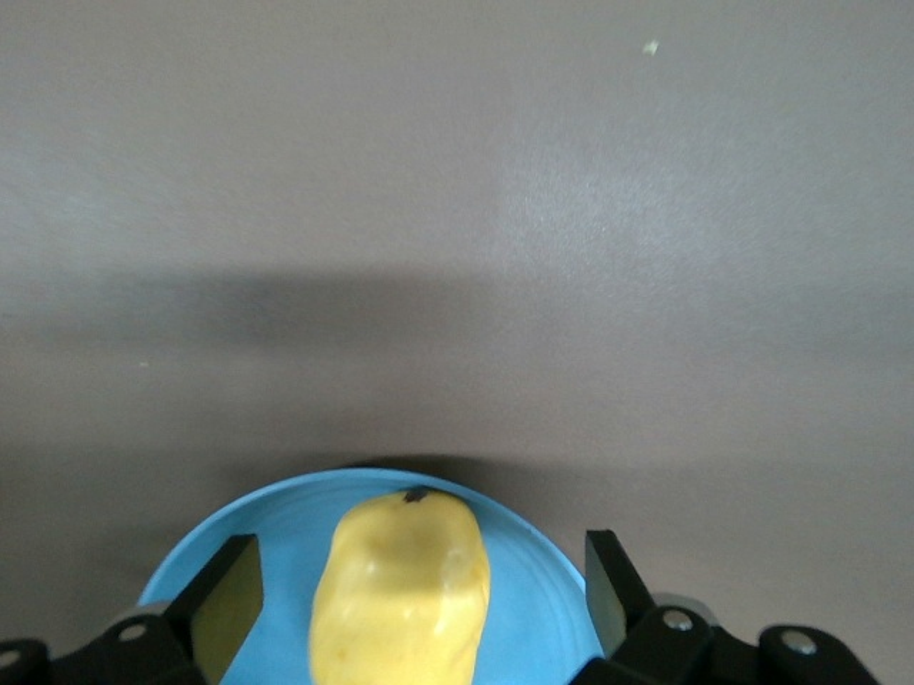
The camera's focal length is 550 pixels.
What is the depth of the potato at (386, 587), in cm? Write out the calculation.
Physical size ≈ 5.8 cm
Opposite edges: (319, 587), (490, 587)
Size in the image = 490 − 319 = 171 px
Depth = focal length × physical size ÷ size in the image = 550 × 5.8 ÷ 171 = 18.7 cm
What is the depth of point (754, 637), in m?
0.231
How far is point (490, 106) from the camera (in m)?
0.204
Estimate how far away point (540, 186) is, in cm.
20.8
